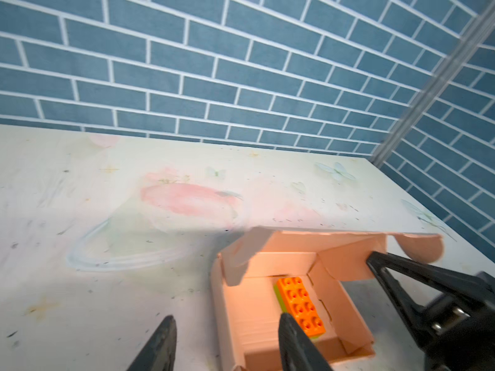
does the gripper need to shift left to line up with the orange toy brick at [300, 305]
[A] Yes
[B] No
[B]
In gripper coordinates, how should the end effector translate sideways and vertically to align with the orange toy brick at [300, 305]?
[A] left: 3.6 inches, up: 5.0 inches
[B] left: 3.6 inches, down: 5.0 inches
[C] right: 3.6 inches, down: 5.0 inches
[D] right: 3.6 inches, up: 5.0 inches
[C]
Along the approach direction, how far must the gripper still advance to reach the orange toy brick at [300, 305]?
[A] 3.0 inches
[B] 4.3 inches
[B]
